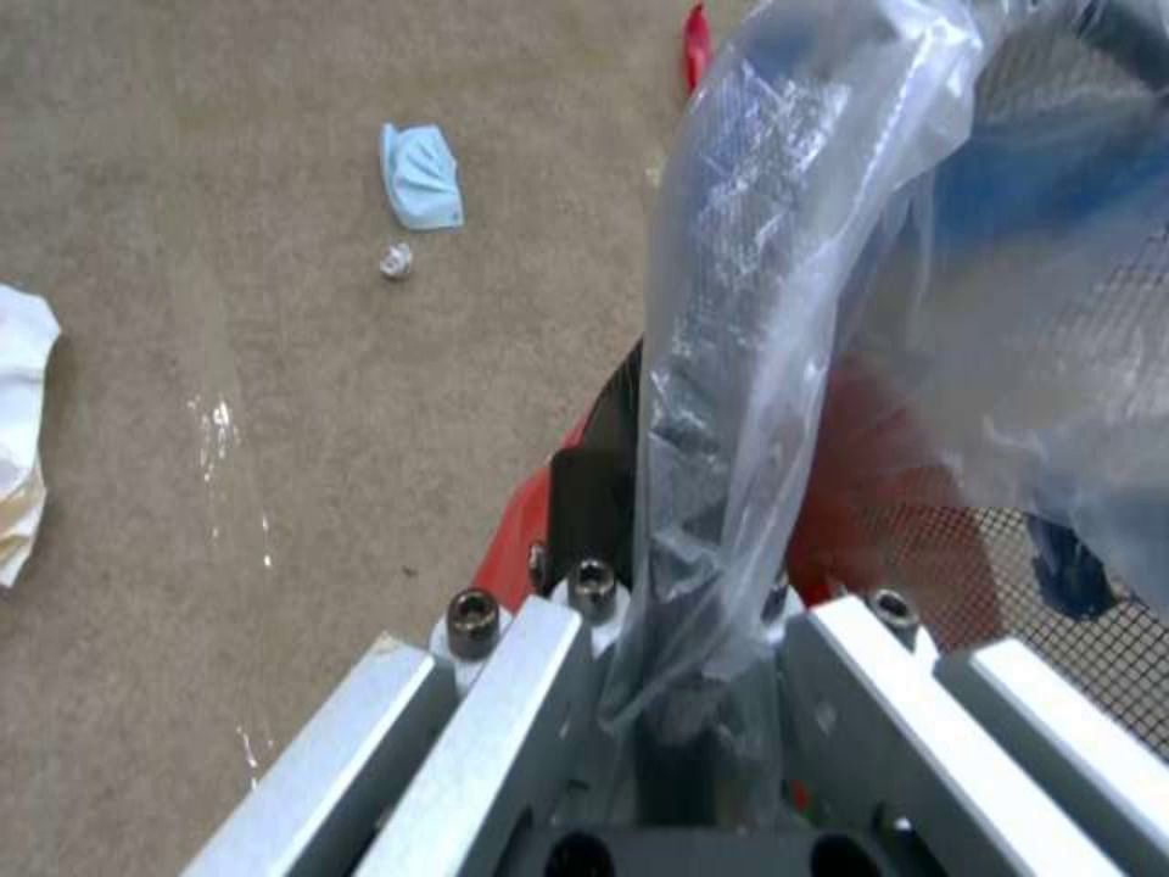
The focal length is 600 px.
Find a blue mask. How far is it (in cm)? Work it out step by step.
Location: (419, 178)
Edge pixels: (382, 182), (457, 170)
Size in pixels = √((457 − 382)² + (182 − 170)²) = 76 px
True size ≈ 8.2 cm
Depth = focal length × true size ÷ size in pixels = 600 × 8.2 ÷ 76 = 64.7 cm
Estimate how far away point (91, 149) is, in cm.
60.1
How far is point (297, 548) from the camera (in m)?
0.476
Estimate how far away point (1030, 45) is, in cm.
11.7
